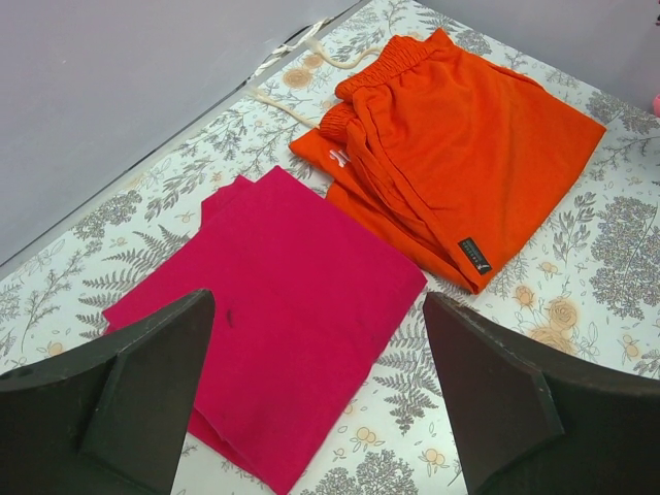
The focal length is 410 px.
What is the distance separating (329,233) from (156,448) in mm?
328

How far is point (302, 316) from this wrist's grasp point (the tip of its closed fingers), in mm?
234

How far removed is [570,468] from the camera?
2.55 inches

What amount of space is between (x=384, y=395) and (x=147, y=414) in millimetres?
300

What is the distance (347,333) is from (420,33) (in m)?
0.475

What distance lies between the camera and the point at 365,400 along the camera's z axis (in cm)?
36.2

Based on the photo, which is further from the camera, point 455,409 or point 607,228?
point 607,228

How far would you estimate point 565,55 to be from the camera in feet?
1.895

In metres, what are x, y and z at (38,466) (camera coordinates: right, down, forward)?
(-0.044, 0.034, 0.062)

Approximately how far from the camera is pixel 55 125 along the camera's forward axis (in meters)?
0.406

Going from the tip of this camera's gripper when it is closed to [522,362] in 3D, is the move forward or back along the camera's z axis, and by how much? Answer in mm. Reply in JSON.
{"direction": "back", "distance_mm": 68}

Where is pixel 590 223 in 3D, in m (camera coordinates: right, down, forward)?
(0.299, -0.031, 0.446)

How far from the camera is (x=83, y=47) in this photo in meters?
0.382

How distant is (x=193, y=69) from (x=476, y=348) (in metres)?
0.510

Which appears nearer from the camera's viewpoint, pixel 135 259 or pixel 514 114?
pixel 135 259

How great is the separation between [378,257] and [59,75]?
353 mm

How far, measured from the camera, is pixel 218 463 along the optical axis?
33.9cm

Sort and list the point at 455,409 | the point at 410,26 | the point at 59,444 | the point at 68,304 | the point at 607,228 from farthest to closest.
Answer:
the point at 410,26 > the point at 607,228 > the point at 68,304 > the point at 455,409 > the point at 59,444

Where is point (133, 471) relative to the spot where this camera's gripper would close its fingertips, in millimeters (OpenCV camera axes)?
(-41, 31, -60)

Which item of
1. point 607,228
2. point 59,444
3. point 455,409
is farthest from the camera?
point 607,228

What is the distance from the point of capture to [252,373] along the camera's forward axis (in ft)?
1.149

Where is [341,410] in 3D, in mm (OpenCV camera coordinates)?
(17, 138, 348)

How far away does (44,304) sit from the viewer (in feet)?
1.332

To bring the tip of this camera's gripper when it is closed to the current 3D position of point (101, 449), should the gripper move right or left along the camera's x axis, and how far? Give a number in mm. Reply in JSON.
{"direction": "left", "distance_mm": 40}

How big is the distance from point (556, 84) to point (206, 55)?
467 millimetres

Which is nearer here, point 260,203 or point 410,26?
point 260,203

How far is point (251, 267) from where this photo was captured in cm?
40.1
